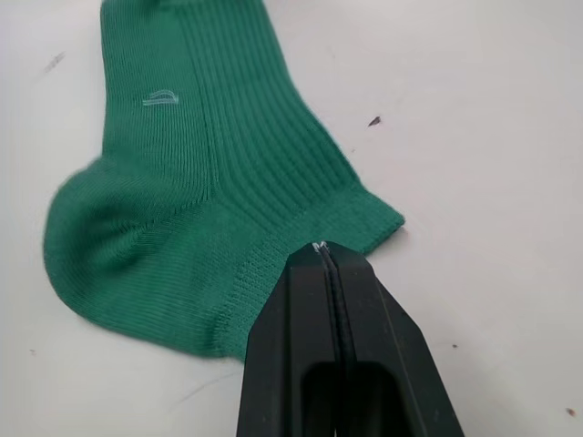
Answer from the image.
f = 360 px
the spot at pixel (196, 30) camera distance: 16.3 centimetres
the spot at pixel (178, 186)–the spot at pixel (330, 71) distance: 8.9 centimetres
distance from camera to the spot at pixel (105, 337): 11.1 centimetres
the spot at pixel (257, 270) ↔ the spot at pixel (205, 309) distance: 1.8 centimetres
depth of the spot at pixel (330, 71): 16.2 centimetres
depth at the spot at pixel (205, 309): 10.1 centimetres
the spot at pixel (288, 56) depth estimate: 17.1 centimetres
